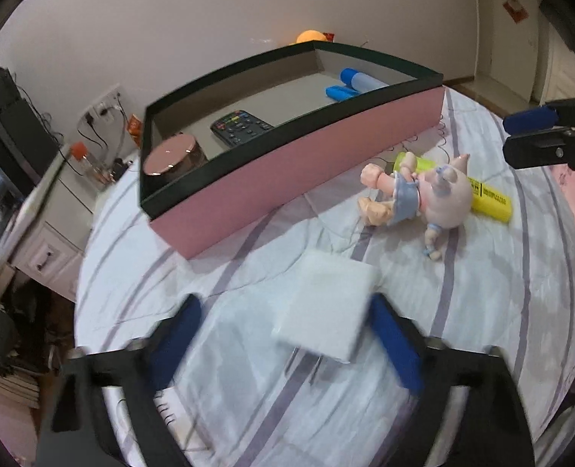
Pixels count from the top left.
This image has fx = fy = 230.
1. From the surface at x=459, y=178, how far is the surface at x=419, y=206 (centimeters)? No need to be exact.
roughly 3 centimeters
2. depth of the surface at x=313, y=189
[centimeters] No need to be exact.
Somewhere near 17 centimeters.
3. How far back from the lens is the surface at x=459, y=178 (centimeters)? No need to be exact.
Maybe 11 centimeters.
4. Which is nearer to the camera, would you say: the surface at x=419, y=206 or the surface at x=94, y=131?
The surface at x=419, y=206 is in front.
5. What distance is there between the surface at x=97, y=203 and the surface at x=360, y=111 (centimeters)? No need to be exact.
roughly 108 centimeters
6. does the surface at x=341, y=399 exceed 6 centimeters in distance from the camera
yes
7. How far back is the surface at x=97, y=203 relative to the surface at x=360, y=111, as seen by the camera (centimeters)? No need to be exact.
Roughly 63 centimeters farther from the camera.
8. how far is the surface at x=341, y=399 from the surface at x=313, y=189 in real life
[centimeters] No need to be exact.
Estimated: 14 centimeters.
